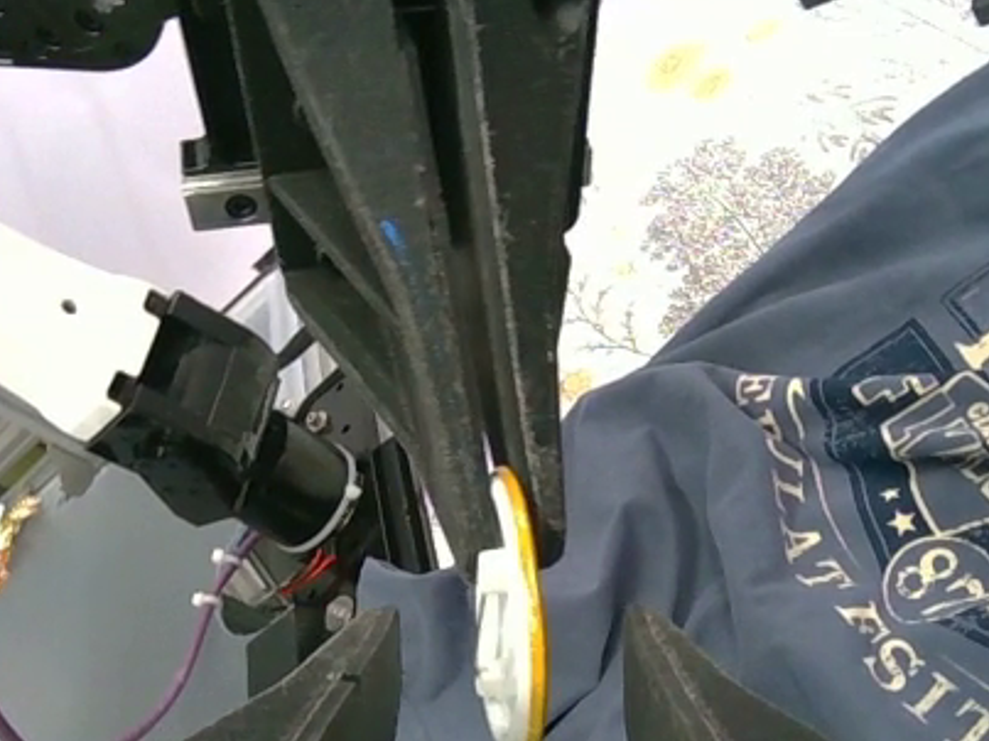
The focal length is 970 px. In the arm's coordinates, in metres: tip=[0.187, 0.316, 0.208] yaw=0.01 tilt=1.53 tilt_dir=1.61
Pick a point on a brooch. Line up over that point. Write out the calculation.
Brooch: at (514, 614)
Going straight down, the gripper lands at: (509, 625)
Offset right in the image ≈ 0.012 m
Offset up in the image ≈ -0.010 m
Image right, in the arm's axes = (cos(yaw), sin(yaw)) = (cos(0.01), sin(0.01)) = (1.000, 0.010)
Image up, in the arm's axes = (-sin(yaw), cos(yaw)) = (-0.010, 1.000)
Move = offset right × image right + offset up × image up = 0.012 × (1.000, 0.010) + (-0.010) × (-0.010, 1.000) = (0.012, -0.010) m
Target = tip + move = (0.187, 0.316) + (0.012, -0.010) = (0.199, 0.306) m
Distance to move = √(0.012² + (-0.010)²) = 0.016 m
Lined up already (within 0.02 m)? 0.016 < 0.02, so yes
